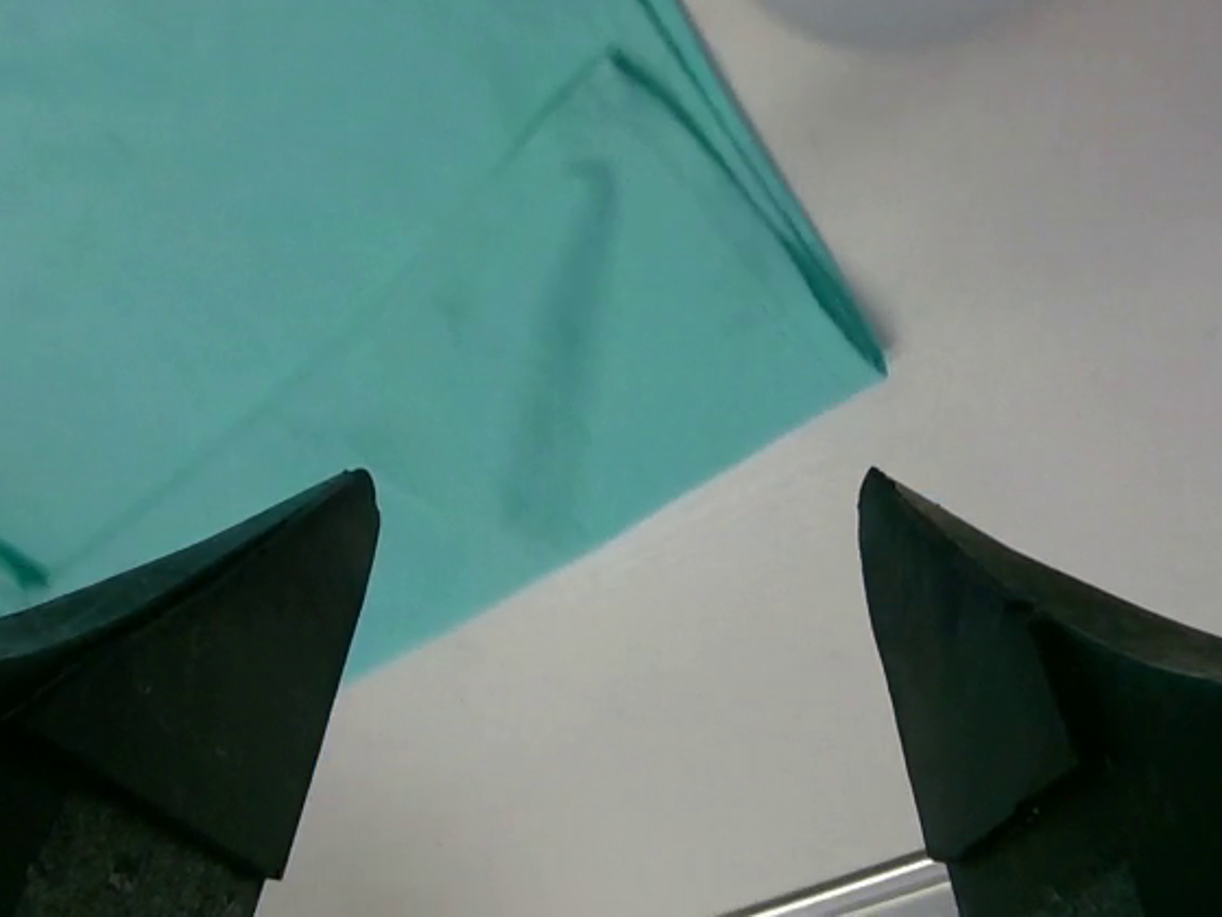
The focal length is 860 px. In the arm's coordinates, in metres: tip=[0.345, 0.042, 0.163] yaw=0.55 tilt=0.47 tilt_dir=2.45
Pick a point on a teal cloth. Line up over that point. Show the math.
Teal cloth: at (332, 169)
Where the gripper would land: (706, 253)
Gap right in the picture ≈ -0.127 m
Gap up in the picture ≈ 0.025 m
Picture right, in the arm's axes = (cos(yaw), sin(yaw)) = (cos(0.55), sin(0.55)) = (0.853, 0.523)
Picture up, in the arm's axes = (-sin(yaw), cos(yaw)) = (-0.523, 0.853)
Move = gap right * picture right + gap up * picture up = -0.127 * (0.853, 0.523) + 0.025 * (-0.523, 0.853) = (-0.121, -0.045) m
Goal = tip + move = (0.345, 0.042) + (-0.121, -0.045) = (0.224, -0.003) m
Distance to move = sqrt((-0.121)^2 + (-0.045)^2) = 0.129 m
Lined up before the move (within 0.02 m)? 0.129 >= 0.02, so no
